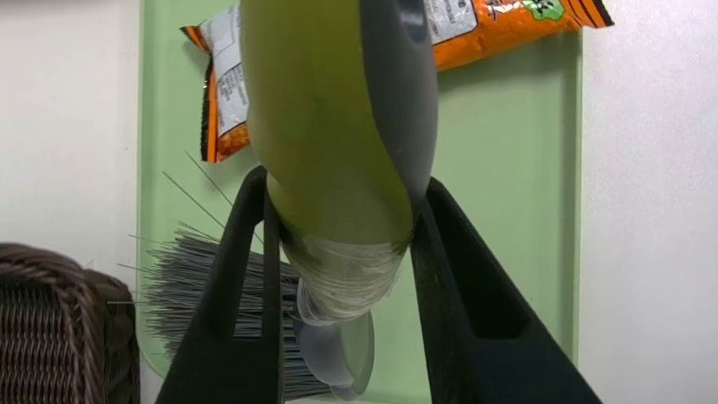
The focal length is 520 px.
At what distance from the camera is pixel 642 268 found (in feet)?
0.975

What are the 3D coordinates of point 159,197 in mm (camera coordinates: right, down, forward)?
(-136, -3, 341)

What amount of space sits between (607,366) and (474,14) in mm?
201

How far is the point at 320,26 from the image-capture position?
62 millimetres

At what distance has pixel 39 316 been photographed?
348 mm

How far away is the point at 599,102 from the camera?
30.1 centimetres

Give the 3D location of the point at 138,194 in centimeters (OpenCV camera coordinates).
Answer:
(-14.9, -0.5, 33.5)

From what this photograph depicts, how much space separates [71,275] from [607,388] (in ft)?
0.949

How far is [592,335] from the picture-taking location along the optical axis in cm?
30.1

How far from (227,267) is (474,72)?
0.830 ft

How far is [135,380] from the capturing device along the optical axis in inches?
13.17

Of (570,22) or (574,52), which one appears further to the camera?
(574,52)

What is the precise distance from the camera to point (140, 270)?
338 mm

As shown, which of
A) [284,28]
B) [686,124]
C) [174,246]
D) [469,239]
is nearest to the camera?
[284,28]

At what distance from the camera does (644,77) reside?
0.297 m

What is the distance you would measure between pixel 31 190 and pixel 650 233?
405 millimetres

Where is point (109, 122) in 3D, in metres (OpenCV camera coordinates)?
(-0.177, -0.057, 0.349)

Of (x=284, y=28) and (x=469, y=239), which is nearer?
(x=284, y=28)

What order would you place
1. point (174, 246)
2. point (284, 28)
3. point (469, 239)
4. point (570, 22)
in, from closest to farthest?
point (284, 28), point (469, 239), point (570, 22), point (174, 246)

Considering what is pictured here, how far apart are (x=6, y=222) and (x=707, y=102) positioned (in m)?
0.458

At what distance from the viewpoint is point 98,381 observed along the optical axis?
9.57 inches

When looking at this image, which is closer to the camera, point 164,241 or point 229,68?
point 229,68
